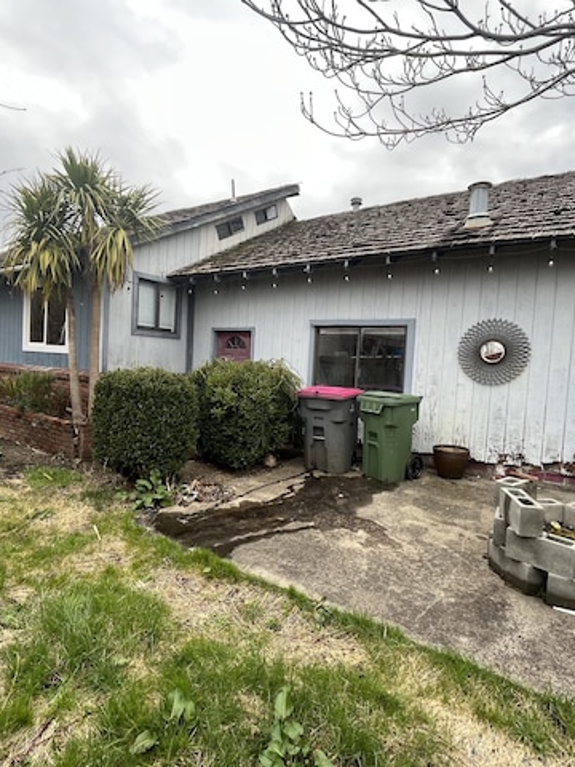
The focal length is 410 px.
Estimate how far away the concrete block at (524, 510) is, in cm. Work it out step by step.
Edges: (523, 490), (523, 537)
True size: about 31.3 cm
Size in pixels = 537 - 490 = 47 px
Depth = focal length * true size / size in pixels = 410 * 31.3 / 47 = 273.0 cm
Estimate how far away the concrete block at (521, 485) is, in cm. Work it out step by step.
Edges: (495, 492), (536, 484)
True size: about 36.4 cm
Size in pixels = sqrt((536 - 495)^2 + (492 - 484)^2) = 42 px
Depth = focal length * true size / size in pixels = 410 * 36.4 / 42 = 355.3 cm
